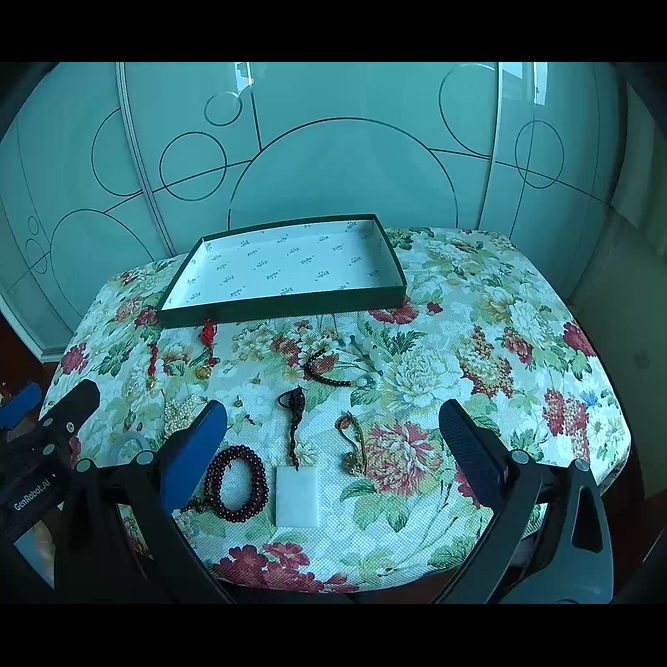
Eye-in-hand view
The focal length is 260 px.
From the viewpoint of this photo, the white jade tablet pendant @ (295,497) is 0.175 m away.
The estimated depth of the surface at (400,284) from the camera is 0.313 m.
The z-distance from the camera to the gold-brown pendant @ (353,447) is 0.205 m.
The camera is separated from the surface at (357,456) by 0.198 m.
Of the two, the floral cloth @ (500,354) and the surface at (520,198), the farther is the surface at (520,198).
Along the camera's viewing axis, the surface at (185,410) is 0.223 m out.
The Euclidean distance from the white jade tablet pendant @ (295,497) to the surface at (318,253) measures 0.348 m.
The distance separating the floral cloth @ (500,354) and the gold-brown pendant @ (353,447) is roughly 0.200 m.
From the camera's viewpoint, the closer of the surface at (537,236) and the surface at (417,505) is the surface at (417,505).
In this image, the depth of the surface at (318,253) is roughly 0.405 m.
